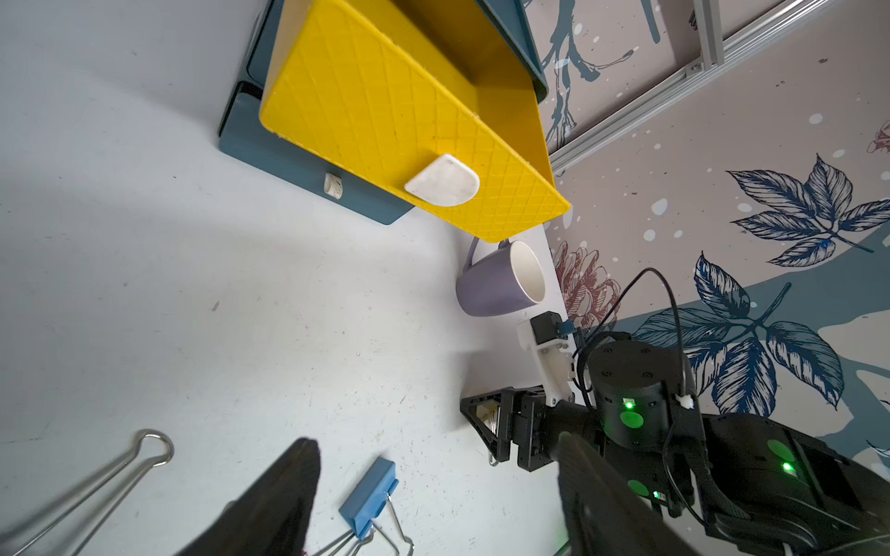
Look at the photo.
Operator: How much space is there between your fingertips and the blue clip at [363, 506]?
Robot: 8.1 inches.
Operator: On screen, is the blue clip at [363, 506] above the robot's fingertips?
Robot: No.
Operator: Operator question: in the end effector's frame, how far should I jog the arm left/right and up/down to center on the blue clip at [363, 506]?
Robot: Left by 2.4 inches and down by 7.1 inches.
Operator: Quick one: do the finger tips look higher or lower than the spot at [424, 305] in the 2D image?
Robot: Lower.
